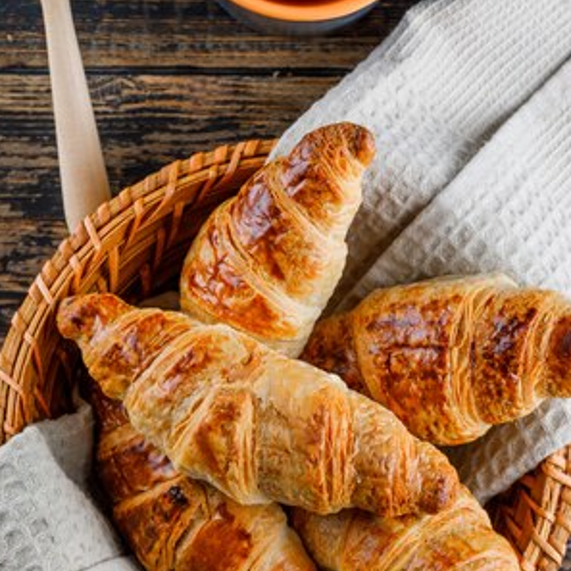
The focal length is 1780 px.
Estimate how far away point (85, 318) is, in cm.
56.1
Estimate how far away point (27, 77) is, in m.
0.669
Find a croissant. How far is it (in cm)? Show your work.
Position in the image: (250, 414)
Edge pixels: (58, 322), (443, 502)
Size in the image = sqrt((443 - 58)^2 + (502 - 322)^2) = 425 px
Physical size: about 13.1 cm
Distance = focal length * physical size / size in the image = 1780 * 13.1 / 425 = 54.9 cm
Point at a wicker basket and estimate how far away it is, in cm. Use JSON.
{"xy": [147, 268], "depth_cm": 62.5}
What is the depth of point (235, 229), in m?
0.570
